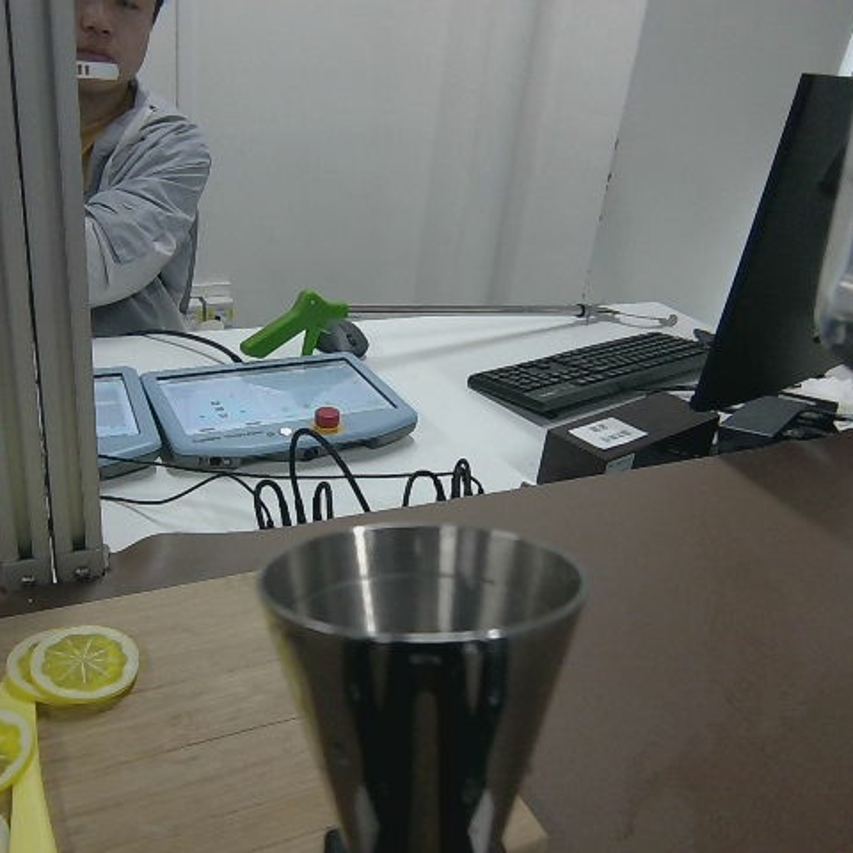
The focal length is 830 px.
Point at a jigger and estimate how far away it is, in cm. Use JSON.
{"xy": [420, 638], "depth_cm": 9.2}
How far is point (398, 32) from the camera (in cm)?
248.7
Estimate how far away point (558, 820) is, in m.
0.416
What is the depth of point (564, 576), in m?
0.115
